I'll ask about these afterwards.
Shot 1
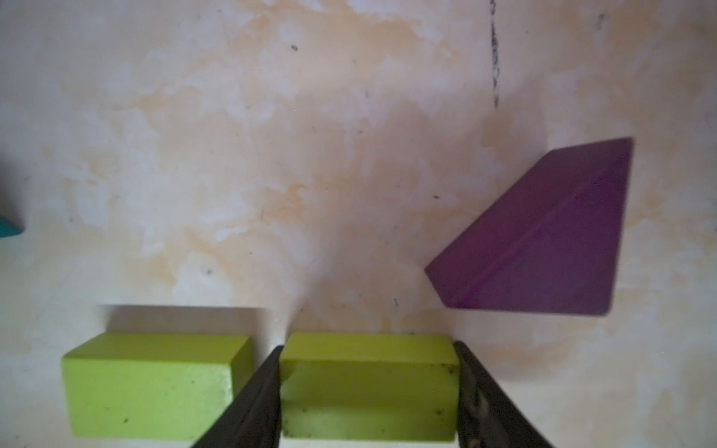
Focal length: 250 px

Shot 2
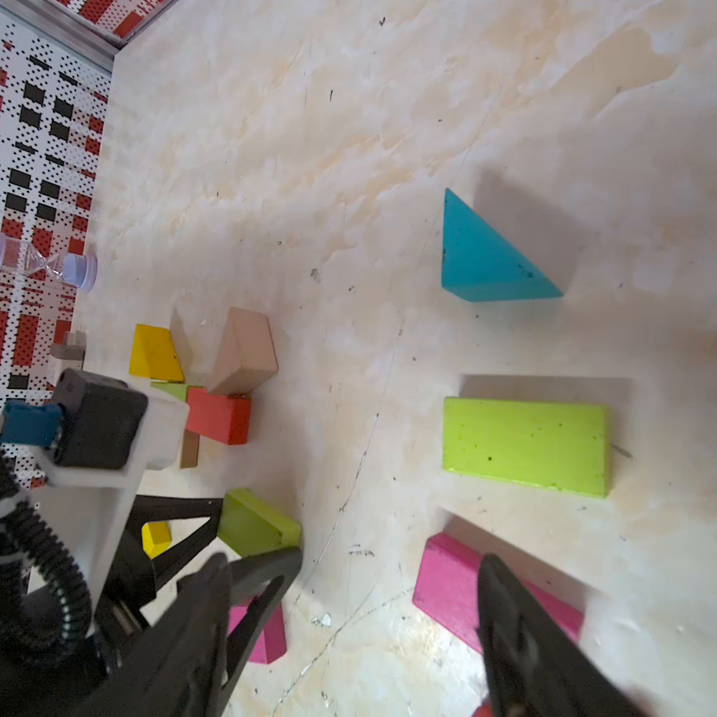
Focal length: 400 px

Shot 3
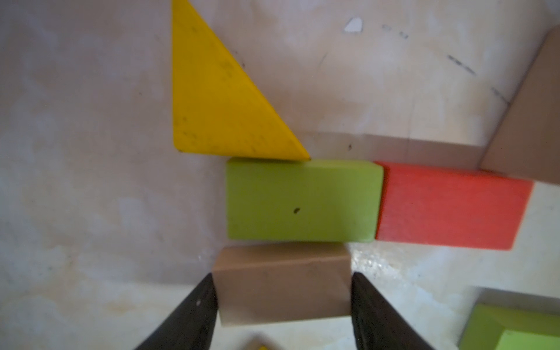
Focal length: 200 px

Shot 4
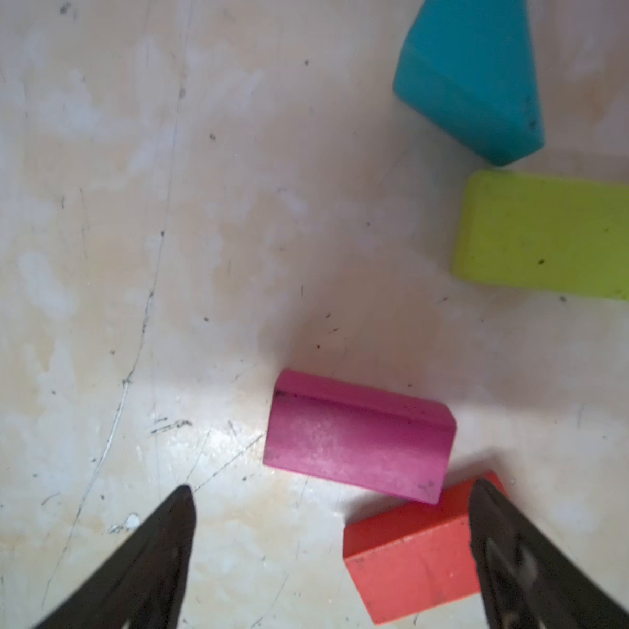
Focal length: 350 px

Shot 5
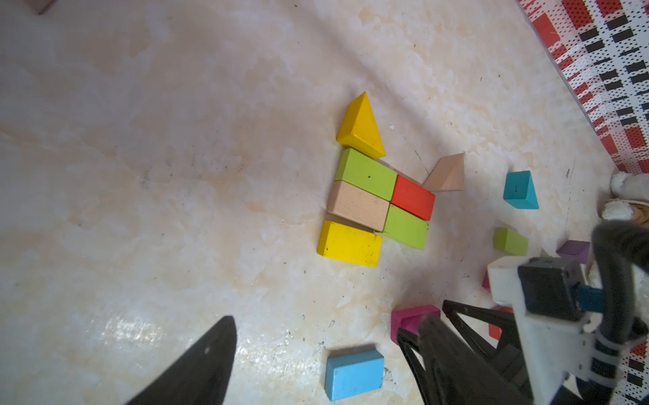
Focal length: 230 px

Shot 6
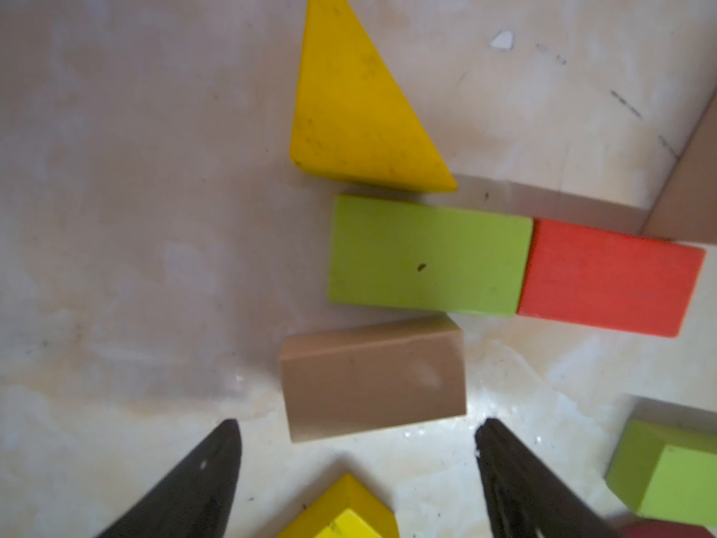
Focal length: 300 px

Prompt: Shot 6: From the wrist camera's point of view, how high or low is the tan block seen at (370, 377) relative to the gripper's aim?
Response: That's 0.6 inches up, gripper frame.

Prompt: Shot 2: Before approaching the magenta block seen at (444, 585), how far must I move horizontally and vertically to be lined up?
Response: Approximately 1.6 inches right and 2.6 inches down.

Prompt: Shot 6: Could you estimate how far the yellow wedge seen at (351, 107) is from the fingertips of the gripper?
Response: 3.5 inches in a straight line.

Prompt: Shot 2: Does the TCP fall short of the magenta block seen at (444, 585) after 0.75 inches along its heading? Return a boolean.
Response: true

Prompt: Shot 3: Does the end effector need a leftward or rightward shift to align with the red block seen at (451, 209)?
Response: Should be right.

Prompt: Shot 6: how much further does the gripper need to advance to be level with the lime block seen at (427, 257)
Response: Estimated 0.8 inches.

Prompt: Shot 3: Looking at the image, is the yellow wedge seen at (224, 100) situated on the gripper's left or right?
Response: Easy: left.

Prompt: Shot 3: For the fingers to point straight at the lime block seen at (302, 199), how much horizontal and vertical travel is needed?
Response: 0.3 inches right and 1.8 inches up, then it's aligned.

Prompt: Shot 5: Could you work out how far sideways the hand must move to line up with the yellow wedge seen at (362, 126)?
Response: It's 1.2 inches right.

